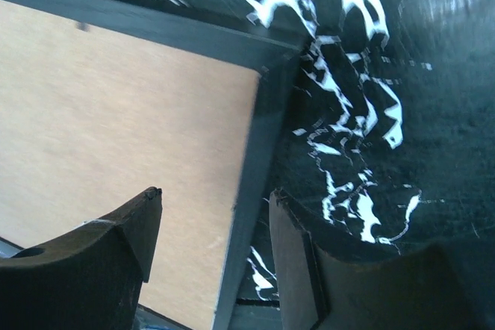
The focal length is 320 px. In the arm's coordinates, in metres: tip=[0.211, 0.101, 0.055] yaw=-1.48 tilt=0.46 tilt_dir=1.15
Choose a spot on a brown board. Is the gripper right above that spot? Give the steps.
Brown board: pixel (72, 115)
Where the gripper would land: (242, 148)
Gap right in the picture ≈ -0.118 m
Gap up in the picture ≈ -0.002 m
Picture right, in the arm's axes = (cos(yaw), sin(yaw)) = (cos(-1.48), sin(-1.48)) = (0.091, -0.996)
Picture up, in the arm's axes = (-sin(yaw), cos(yaw)) = (0.996, 0.091)
Move = gap right × picture right + gap up × picture up = -0.118 × (0.091, -0.996) + (-0.002) × (0.996, 0.091) = (-0.013, 0.117) m
Goal = tip + move = (0.211, 0.101) + (-0.013, 0.117) = (0.198, 0.218) m
Length of the move = √((-0.013)² + 0.117²) = 0.118 m
Lined up (within 0.02 m)? 0.118 ≥ 0.02, so no
